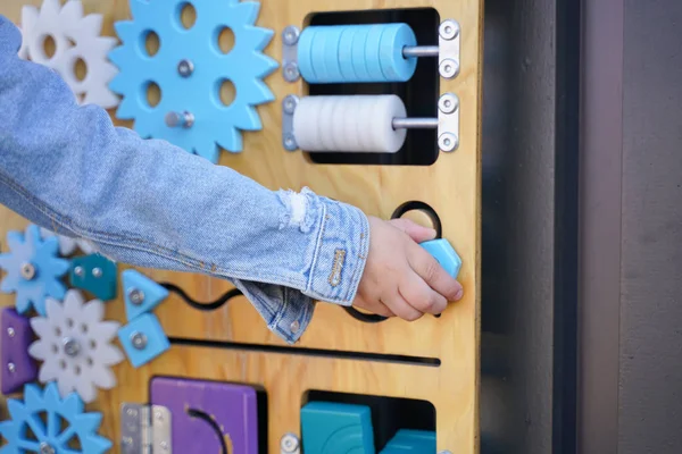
Input: Not the pixel distance, the real one: how far is the white plastic gear at (x=75, y=346) from the white roller at (x=349, y=124) (inches)? Use a full sentence.
Output: The Euclidean distance from the white plastic gear at (x=75, y=346) to the white roller at (x=349, y=124) measures 12.6 in.
Input: Give the depth of the blue roller at (x=356, y=53) relative to the camera. [inches] Use a full sentence.
Output: The estimated depth of the blue roller at (x=356, y=53) from the camera is 39.8 in.
Input: How much distance lies between the blue square block at (x=143, y=339) and point (x=309, y=383), point to point (inches)? Use a full sentence.
Output: The actual distance between the blue square block at (x=143, y=339) and point (x=309, y=383) is close to 6.0 in.
Input: depth from camera for the white roller at (x=349, y=124)
[inches] Use a full sentence.
Output: From where the picture was taken, the white roller at (x=349, y=124) is about 40.1 in away.
Input: depth from camera for the blue square block at (x=143, y=339)
[inches] Use a full sentence.
Output: The blue square block at (x=143, y=339) lies at roughly 44.2 in from the camera.
